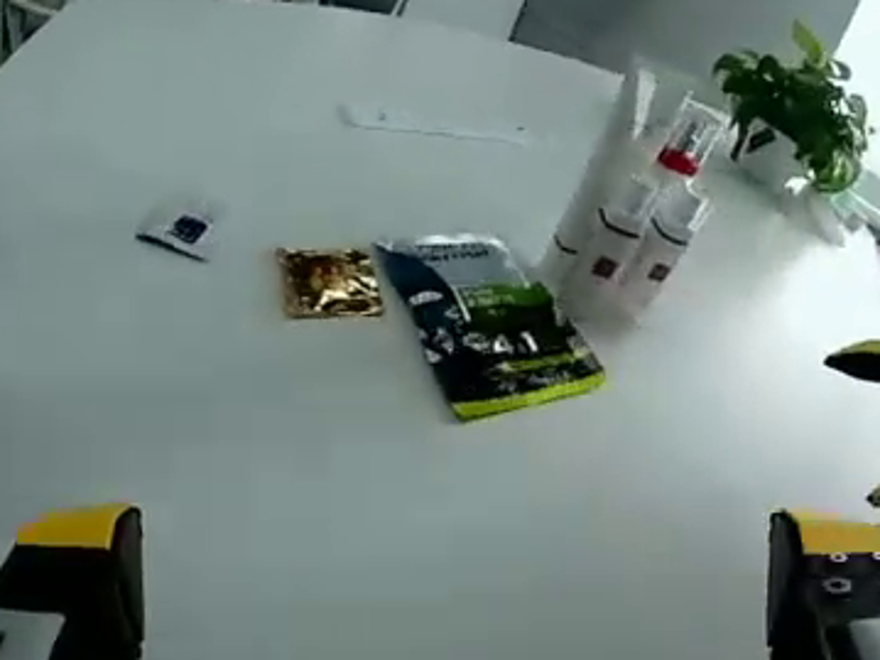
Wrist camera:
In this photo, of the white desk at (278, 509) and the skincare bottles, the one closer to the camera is the white desk.
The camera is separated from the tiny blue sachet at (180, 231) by 31 cm.
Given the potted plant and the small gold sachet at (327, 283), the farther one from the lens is the potted plant.
